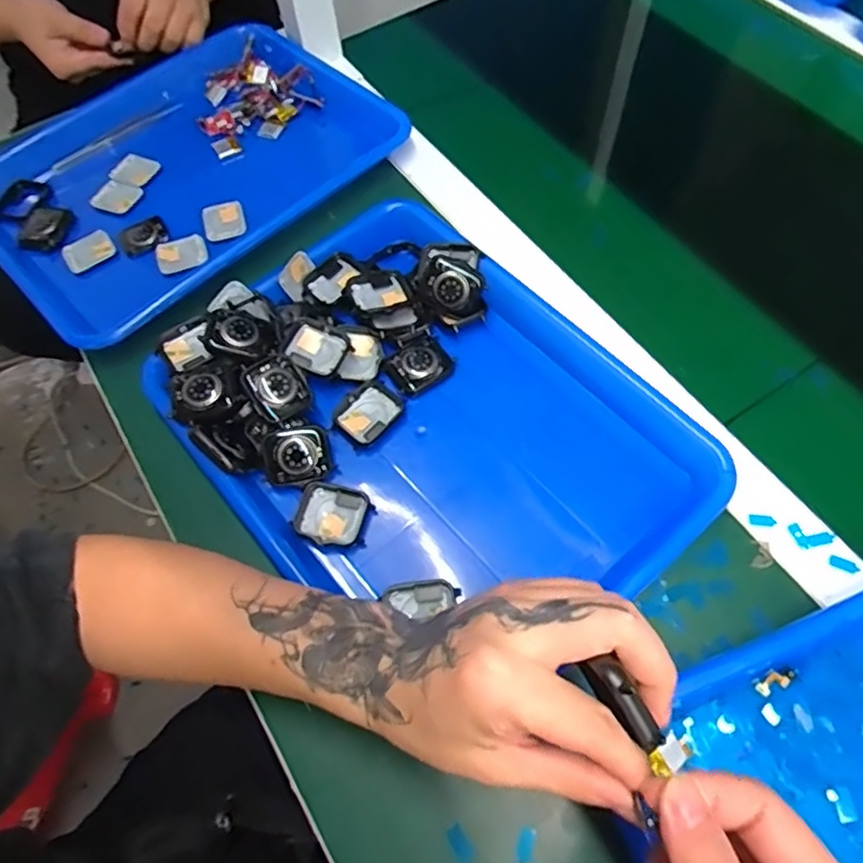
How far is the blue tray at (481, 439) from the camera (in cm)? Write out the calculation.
Edge pixels: (309, 249), (682, 551)
Actual span ≈ 31.4 cm
Span in pixels = √((682 − 309)² + (551 − 249)²) = 480 px
Focal length ≈ 610 px
Distance from the camera = focal length × actual span / span in pixels = 610 × 31.4 / 480 = 39.9 cm
